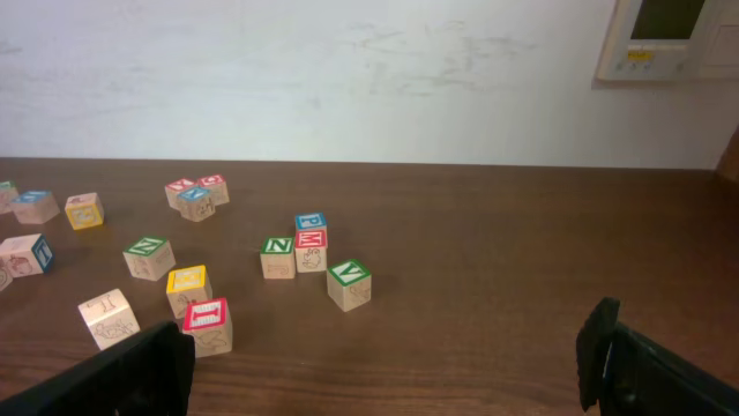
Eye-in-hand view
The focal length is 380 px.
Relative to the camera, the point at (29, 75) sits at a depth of 57.1 cm.
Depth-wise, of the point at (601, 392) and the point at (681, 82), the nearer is the point at (601, 392).
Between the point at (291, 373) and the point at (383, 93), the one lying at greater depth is the point at (383, 93).
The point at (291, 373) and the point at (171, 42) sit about 50.4 cm from each other.
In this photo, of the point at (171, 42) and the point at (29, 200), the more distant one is the point at (171, 42).
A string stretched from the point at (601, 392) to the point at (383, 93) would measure 53.2 cm.
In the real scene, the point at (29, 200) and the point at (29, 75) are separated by 25.6 cm, point to point.
